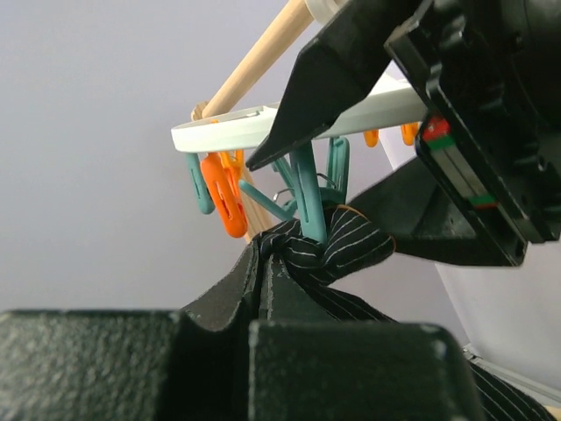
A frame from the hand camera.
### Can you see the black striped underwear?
Yes

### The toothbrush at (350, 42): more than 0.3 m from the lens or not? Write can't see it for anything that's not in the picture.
can't see it

